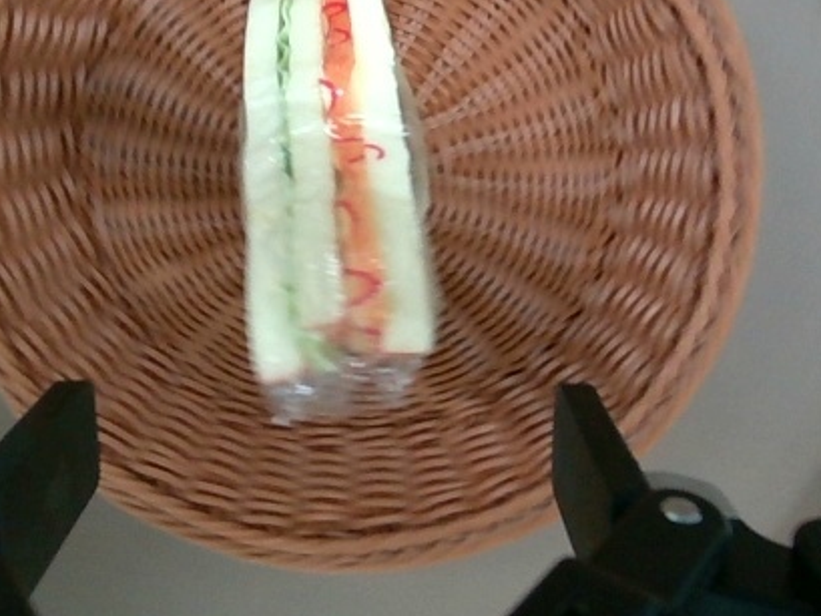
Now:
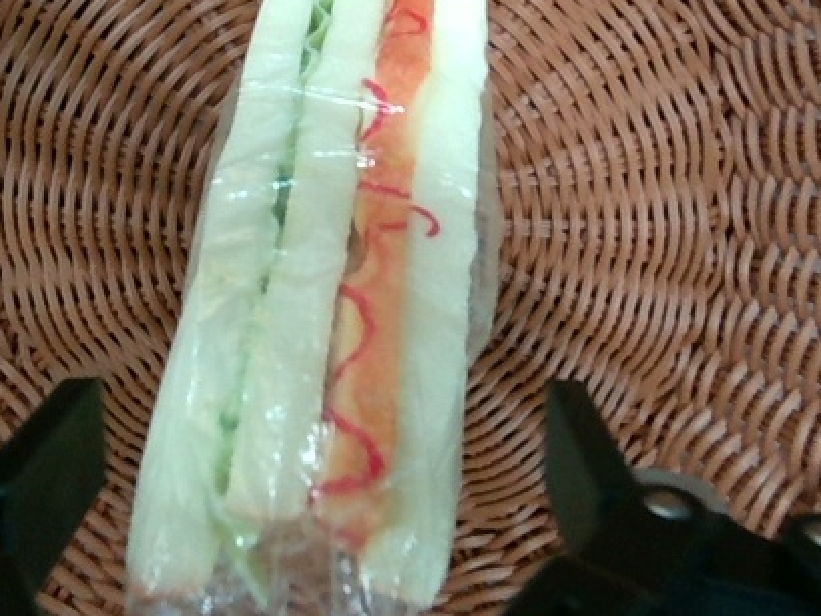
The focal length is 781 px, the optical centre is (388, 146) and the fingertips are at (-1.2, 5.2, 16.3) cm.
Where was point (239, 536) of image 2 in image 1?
[312, 338]
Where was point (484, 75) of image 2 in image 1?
[393, 56]
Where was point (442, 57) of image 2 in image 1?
[363, 52]
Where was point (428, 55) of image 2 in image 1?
[353, 52]
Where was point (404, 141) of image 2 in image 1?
[351, 109]
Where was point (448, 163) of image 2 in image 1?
[382, 114]
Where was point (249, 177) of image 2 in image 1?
[264, 155]
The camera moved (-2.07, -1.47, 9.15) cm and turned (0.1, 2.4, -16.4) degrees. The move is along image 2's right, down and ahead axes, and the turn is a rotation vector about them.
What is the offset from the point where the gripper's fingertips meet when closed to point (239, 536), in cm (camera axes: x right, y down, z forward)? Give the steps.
Same point in image 1: (312, 338)
Lens distortion: small
Without the rotation = (312, 338) rotated by (-0.1, -2.4, 16.4) degrees = (227, 307)
Shift in y = 307 - 536 = -229 px
Pixels from centre = 307 - 146 = 161 px
Depth = (focal length × move down - pixels from centre × move ahead) / shift = (781 × (-1.47) - 161 × 9.15) / (-229) = (-1148.07 - 1473.15) / (-229) = -2621.22 / (-229) = 11.4 cm
Right of the camera = (x - centre x) × depth / focal length = (239 - 388) × 11.4 / 781 = -2.2 cm
Down from the camera = (y - centre y) × depth / focal length = (536 - 146) × 11.4 / 781 = 5.7 cm
Offset = (right, down, depth) - fingertips = (-2.2, 5.7, 11.4) - (-1.2, 5.2, 16.3) = (-1.0, 0.5, -4.9) cm
Would the fingertips close on that exact spot? maybe
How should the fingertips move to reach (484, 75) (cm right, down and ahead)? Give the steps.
Same point in image 1: (393, 56)
Lens distortion: small
Without the rotation = (393, 56) rotated by (-0.1, -2.4, 16.4) degrees = (386, 58)
Shift in x = 386 - 484 = -98 px
Pixels from centre = 386 - 388 = -2 px
Depth = (focal length × move right - pixels from centre × move ahead) / shift = (781 × (-2.07) - (-2) × 9.15) / (-98) = (-1616.67 - (-18.3)) / (-98) = -1598.37 / (-98) = 16.3 cm
Right of the camera = (x - centre x) × depth / focal length = (484 - 388) × 16.3 / 781 = 2.0 cm
Down from the camera = (y - centre y) × depth / focal length = (75 - 146) × 16.3 / 781 = -1.5 cm
Offset = (right, down, depth) - fingertips = (2.0, -1.5, 16.3) - (-1.2, 5.2, 16.3) = (3.2, -6.7, 0.0) cm
Would the fingertips close on that exact spot? no
